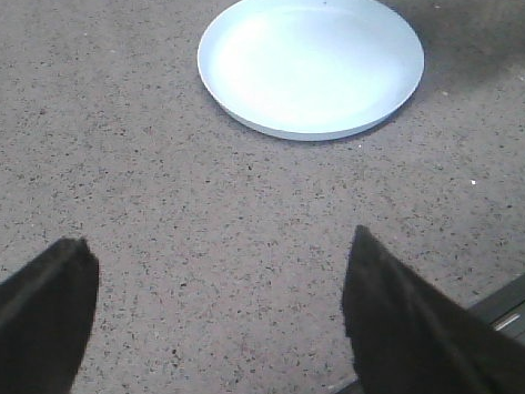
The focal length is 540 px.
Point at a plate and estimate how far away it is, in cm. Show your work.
Position in the image: (306, 63)
Endpoints: (198, 63), (423, 63)
Apparent size = 423 - 198 = 225 px
True size ≈ 18.1 cm
Distance = focal length · true size / apparent size = 540 · 18.1 / 225 = 43.4 cm
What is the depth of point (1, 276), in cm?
35.6
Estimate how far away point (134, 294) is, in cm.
34.2
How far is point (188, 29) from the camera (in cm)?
50.9
